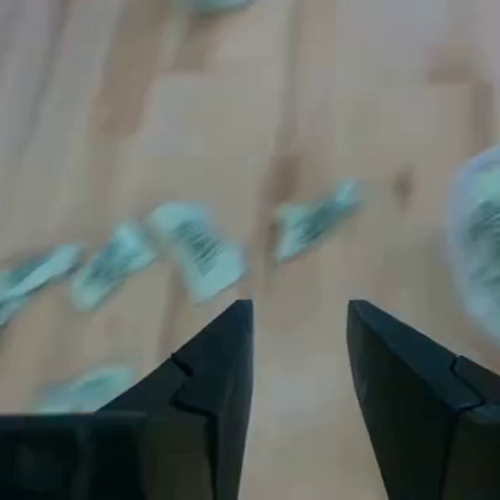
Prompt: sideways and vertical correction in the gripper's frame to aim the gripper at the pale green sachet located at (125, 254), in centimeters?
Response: 9.2 centimeters to the left, 4.2 centimeters down

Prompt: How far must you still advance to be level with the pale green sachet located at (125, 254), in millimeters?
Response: 150 millimeters

